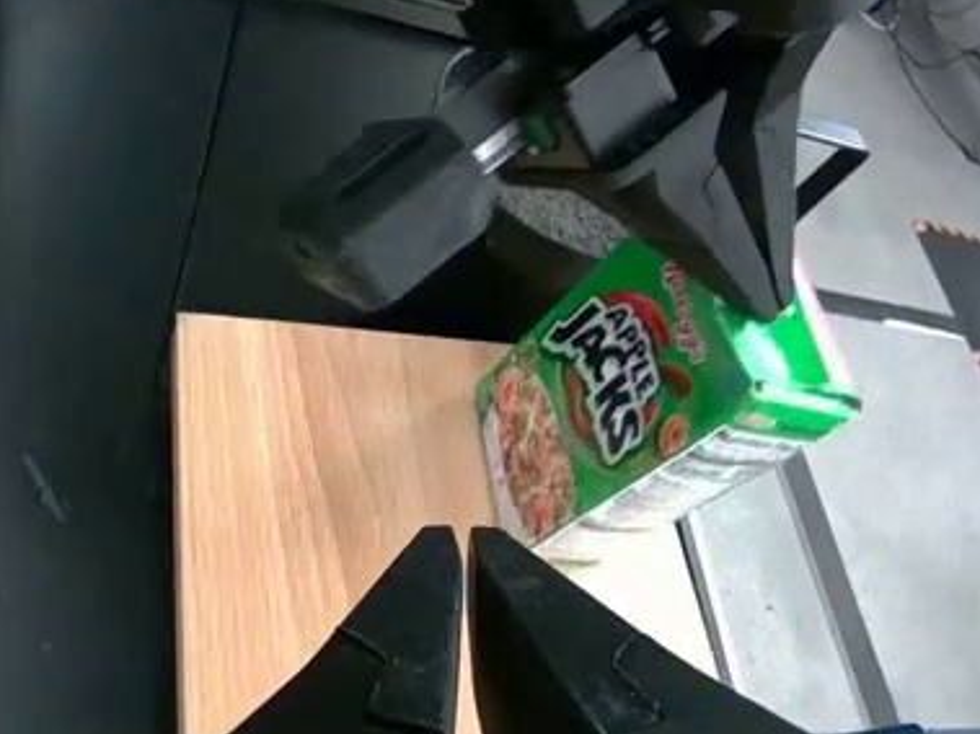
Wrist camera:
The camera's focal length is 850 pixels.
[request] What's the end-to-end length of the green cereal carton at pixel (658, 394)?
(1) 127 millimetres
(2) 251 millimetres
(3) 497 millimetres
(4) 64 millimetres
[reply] (1)
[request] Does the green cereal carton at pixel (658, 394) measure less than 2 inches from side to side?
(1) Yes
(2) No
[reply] (2)
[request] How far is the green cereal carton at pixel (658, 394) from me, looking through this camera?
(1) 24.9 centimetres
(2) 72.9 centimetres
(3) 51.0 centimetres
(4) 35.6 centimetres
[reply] (1)
